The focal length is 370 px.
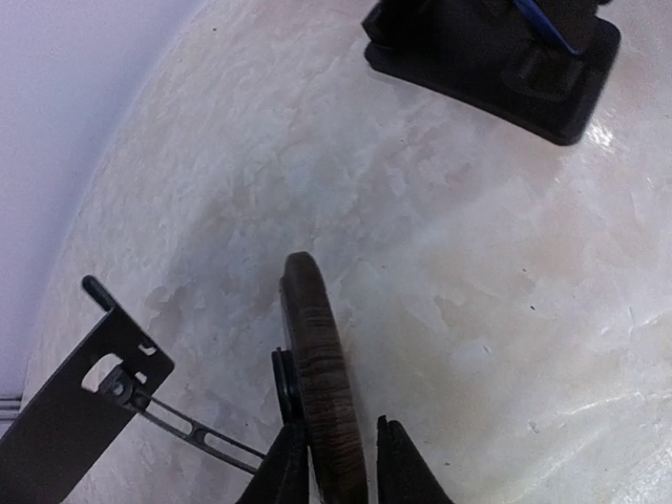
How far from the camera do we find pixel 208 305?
204 millimetres

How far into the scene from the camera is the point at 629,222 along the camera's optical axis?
10.9 cm

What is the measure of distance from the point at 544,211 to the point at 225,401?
0.181 metres

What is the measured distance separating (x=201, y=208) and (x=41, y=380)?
0.369 meters

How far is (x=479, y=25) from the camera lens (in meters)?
0.145

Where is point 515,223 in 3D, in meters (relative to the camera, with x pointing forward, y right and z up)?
(0.132, 0.069, 0.011)

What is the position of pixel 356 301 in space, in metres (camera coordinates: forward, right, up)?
(0.159, 0.008, -0.021)

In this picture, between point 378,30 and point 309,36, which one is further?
point 309,36

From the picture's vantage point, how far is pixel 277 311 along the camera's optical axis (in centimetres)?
17.9

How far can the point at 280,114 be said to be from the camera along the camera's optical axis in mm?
203

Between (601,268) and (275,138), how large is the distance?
174mm

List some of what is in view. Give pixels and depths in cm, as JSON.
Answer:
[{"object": "brown disc", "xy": [315, 357], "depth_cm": 8.7}]

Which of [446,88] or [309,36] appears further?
[309,36]

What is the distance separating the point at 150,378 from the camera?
0.390ft

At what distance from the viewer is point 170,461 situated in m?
0.202

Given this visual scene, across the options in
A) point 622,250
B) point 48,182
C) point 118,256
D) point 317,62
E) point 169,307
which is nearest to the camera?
point 622,250

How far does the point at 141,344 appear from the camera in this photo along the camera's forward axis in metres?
0.112

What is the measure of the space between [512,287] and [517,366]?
0.099 ft
